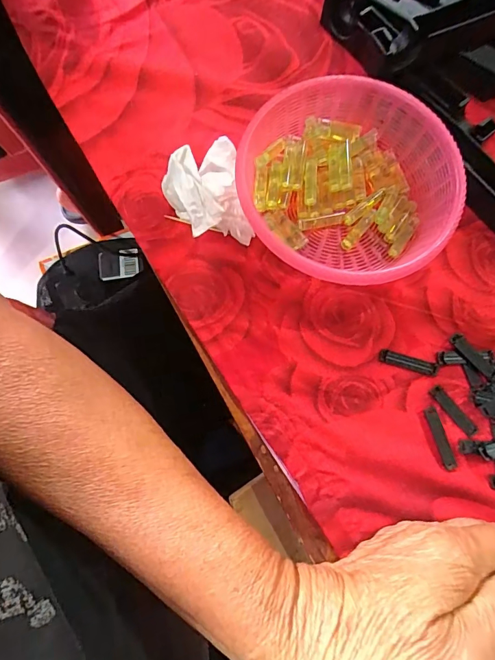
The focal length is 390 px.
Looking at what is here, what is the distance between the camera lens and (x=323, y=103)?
1.078ft

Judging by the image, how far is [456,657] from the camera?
14.3 centimetres

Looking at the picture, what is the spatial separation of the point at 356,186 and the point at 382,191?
0.023 m

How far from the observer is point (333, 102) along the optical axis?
1.082 ft

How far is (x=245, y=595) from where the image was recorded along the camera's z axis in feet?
0.521

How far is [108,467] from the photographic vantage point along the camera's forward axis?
0.575 ft

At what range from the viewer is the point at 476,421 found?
0.308 m

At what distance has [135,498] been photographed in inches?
6.81

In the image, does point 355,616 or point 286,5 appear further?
point 286,5

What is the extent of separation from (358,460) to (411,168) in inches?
9.85

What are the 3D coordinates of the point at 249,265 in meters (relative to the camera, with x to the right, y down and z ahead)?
(0.001, -0.053, 0.321)

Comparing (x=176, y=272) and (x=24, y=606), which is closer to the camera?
(x=24, y=606)

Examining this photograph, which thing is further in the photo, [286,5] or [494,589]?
[286,5]

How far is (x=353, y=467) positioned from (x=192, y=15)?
43.7cm

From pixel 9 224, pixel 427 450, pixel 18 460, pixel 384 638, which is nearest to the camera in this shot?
pixel 384 638

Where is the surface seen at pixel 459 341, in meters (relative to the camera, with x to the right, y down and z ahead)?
(0.170, 0.009, 0.316)

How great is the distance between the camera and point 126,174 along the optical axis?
336mm

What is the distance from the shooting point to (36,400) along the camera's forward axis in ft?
0.580

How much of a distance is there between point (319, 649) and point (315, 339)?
20.3cm

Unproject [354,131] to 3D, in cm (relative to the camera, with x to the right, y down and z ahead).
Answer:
(9.3, -17.1, 34.0)

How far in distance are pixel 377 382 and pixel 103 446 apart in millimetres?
215

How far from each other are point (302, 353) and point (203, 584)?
185mm

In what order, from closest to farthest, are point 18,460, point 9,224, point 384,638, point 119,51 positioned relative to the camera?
point 384,638
point 18,460
point 119,51
point 9,224
